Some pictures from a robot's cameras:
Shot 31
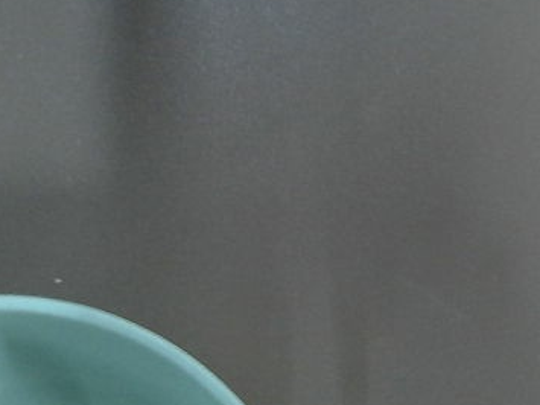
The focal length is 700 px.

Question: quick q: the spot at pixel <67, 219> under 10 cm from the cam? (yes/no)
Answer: no

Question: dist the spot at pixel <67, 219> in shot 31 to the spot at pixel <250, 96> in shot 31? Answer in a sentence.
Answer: distance from the spot at pixel <67, 219> in shot 31 to the spot at pixel <250, 96> in shot 31 is roughly 6.4 cm

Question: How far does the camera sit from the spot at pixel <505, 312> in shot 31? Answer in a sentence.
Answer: Relative to the camera, the spot at pixel <505, 312> in shot 31 sits at a depth of 21.0 cm.

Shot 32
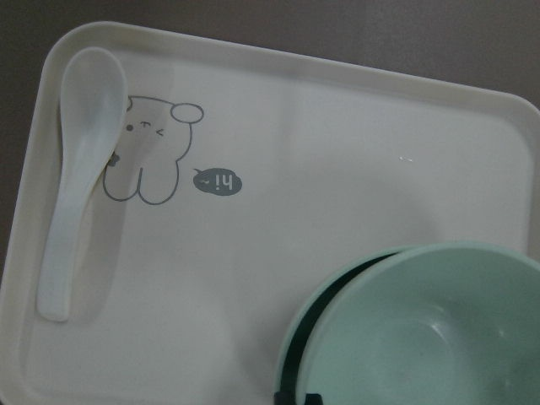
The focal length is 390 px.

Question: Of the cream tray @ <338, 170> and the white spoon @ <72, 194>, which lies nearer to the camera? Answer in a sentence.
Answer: Looking at the cream tray @ <338, 170> and the white spoon @ <72, 194>, the camera sits closer to the white spoon.

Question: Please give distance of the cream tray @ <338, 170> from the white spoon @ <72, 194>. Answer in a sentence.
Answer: Between the cream tray @ <338, 170> and the white spoon @ <72, 194>, the distance is 15.1 cm.

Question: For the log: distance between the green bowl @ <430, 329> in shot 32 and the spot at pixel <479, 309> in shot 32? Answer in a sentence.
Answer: The distance from the green bowl @ <430, 329> in shot 32 to the spot at pixel <479, 309> in shot 32 is 2.7 cm.

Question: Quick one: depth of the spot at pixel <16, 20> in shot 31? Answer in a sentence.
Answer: The depth of the spot at pixel <16, 20> in shot 31 is 20.4 cm.

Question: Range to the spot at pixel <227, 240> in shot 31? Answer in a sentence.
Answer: The range from the camera to the spot at pixel <227, 240> in shot 31 is 20.5 cm.

